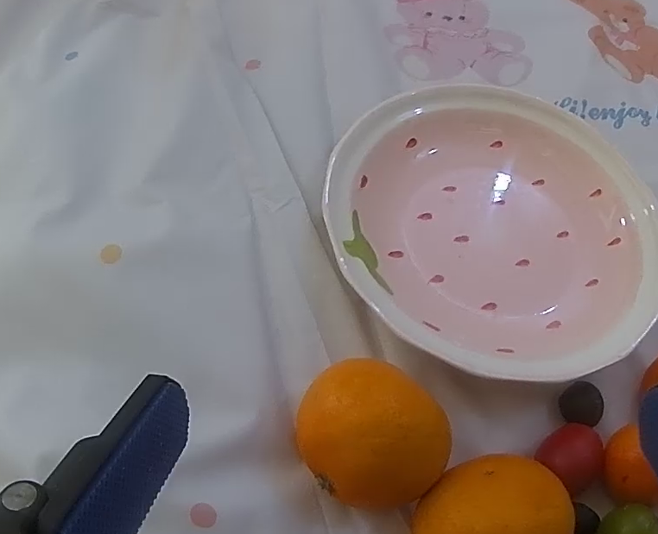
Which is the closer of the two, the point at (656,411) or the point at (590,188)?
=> point at (656,411)
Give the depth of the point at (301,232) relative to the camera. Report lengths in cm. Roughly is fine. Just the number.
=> 27
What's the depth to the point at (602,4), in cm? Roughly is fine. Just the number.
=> 41
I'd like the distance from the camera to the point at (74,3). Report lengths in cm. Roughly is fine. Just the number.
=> 34
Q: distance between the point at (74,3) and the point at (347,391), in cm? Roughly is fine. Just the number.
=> 35
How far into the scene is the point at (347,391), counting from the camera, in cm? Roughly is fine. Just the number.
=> 19
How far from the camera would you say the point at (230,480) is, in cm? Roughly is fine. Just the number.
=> 20
